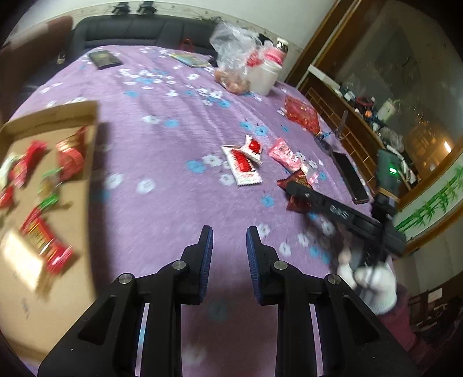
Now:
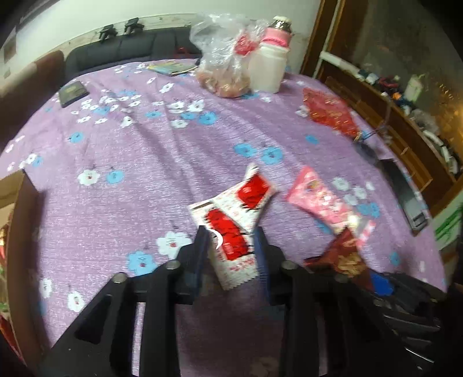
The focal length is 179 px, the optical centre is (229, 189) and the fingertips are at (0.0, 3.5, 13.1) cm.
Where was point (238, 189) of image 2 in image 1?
[247, 143]
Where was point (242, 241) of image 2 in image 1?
[248, 165]
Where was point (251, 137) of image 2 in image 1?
[250, 119]
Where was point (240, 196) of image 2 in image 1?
[249, 146]
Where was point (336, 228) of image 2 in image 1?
[294, 170]
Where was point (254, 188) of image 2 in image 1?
[255, 144]
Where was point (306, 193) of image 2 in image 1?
[279, 151]
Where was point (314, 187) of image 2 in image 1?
[283, 148]
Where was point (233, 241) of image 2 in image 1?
[244, 163]
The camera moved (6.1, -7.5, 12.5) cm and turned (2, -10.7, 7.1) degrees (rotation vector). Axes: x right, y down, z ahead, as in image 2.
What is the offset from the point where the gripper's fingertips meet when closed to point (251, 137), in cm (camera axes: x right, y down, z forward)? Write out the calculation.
Match in image 1: (250, 119)
Lens distortion: small
Without the rotation = (250, 119) rotated by (-2, 10.7, -7.1) degrees = (276, 120)
Disparity in x = 276 - 251 = 25 px
Pixels from centre = 276 - 229 = 47 px
Depth = (focal length × move right - pixels from centre × move ahead) / disparity = (179 × 6.1 - 47 × 12.5) / 25 = (1091.9 - 587.5) / 25 = 504.4 / 25 = 20.2 cm
Right of the camera ≈ 2.6 cm
Down from the camera ≈ -6.1 cm
From the fingertips = (right, down, depth) - fingertips = (2.6, -6.1, 20.2) - (0.0, 3.5, 13.1) = (2.6, -9.6, 7.1) cm
Between the fingers? no
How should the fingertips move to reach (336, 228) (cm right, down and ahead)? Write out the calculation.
Match in image 1: (294, 170)
Lens distortion: too large to triangulate
Depth ≈ 14.5 cm
Right of the camera ≈ 10.2 cm
Down from the camera ≈ 3.7 cm
From the fingertips = (right, down, depth) - fingertips = (10.2, 3.7, 14.5) - (0.0, 3.5, 13.1) = (10.2, 0.2, 1.4) cm
Between the fingers? no
